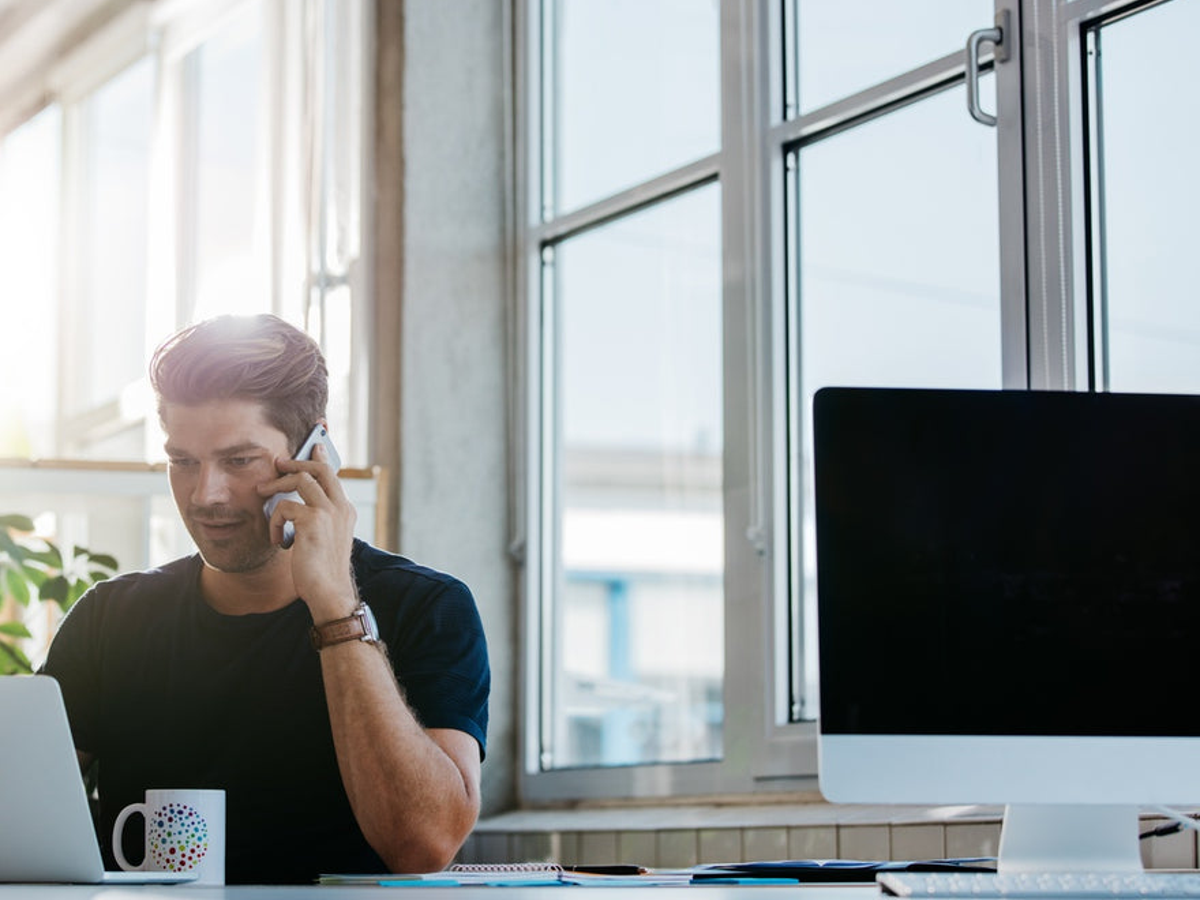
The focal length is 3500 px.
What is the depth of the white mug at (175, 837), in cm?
371.3
